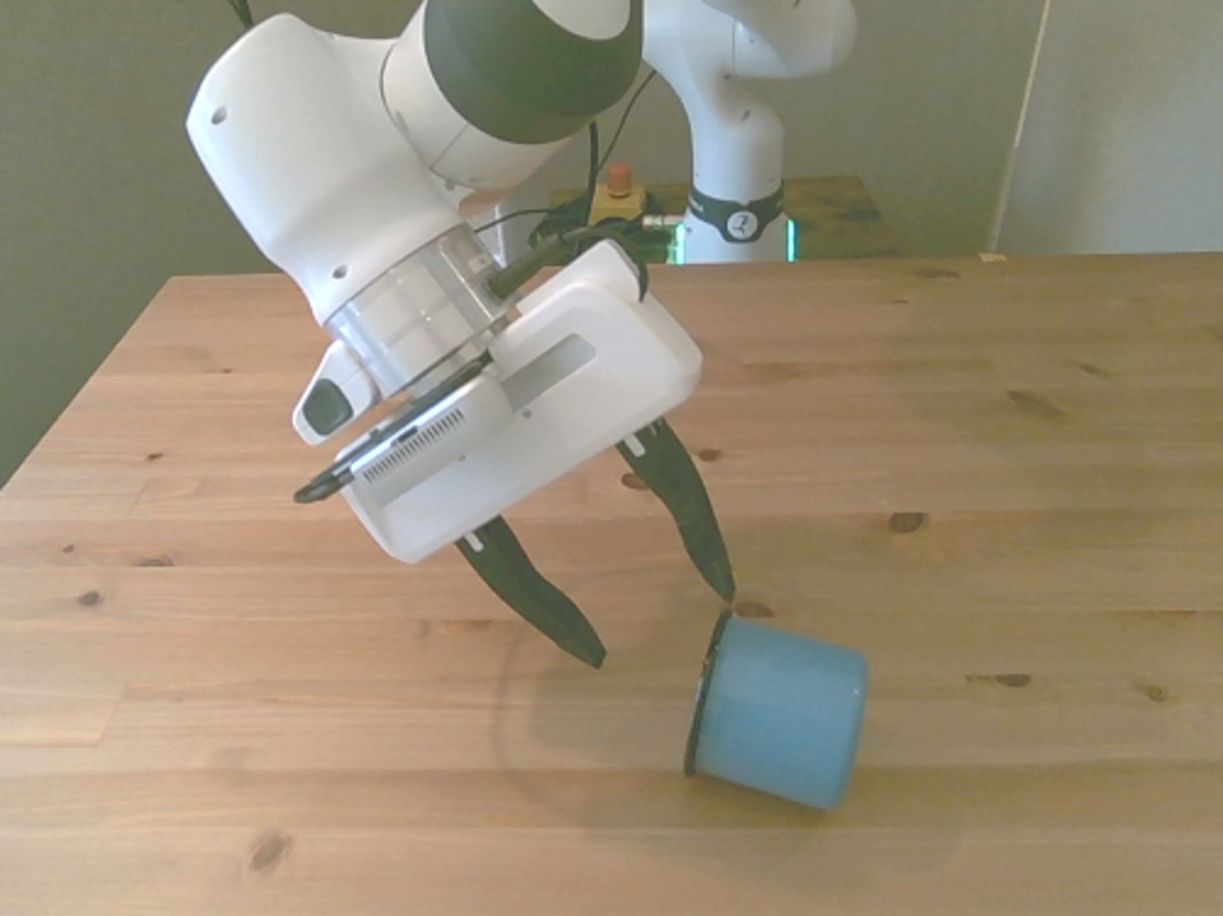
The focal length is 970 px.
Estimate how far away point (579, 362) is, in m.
0.43
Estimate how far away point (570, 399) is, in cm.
44.2
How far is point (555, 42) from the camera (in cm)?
40.8
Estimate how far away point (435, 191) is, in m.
0.46
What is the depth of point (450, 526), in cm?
48.7
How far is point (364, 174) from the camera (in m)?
0.43
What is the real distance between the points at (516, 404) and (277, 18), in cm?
20.6
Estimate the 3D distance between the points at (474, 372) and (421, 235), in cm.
6.7
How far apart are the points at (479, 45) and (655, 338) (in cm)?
14.5
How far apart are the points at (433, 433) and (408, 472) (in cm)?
2.8
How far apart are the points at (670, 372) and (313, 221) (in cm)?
17.0
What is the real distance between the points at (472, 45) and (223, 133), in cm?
11.7
